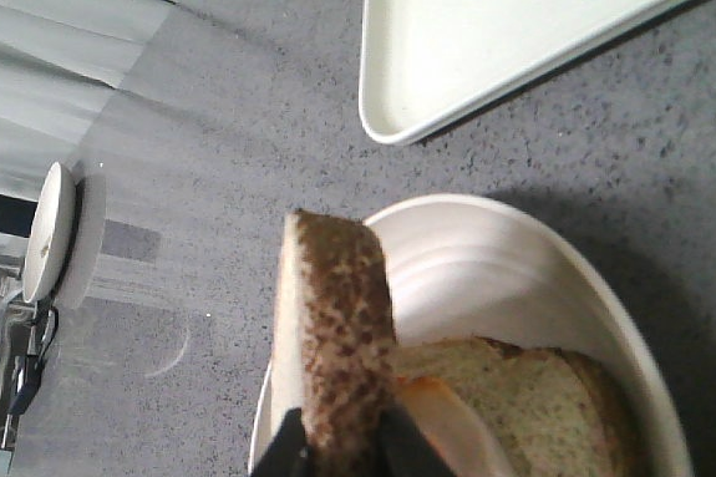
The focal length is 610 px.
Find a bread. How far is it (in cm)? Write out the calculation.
Location: (557, 412)
Edge pixels: (519, 475), (621, 392)
Size in the image = √((621 - 519)² + (475 - 392)²) = 132 px
Real size ≈ 3.4 cm
Distance from the camera = focal length · real size / size in the image = 610 · 3.4 / 132 = 15.7 cm
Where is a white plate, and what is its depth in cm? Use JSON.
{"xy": [476, 267], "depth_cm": 21.5}
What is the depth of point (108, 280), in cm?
66.1
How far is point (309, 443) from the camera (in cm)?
9.6
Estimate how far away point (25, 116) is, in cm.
90.8
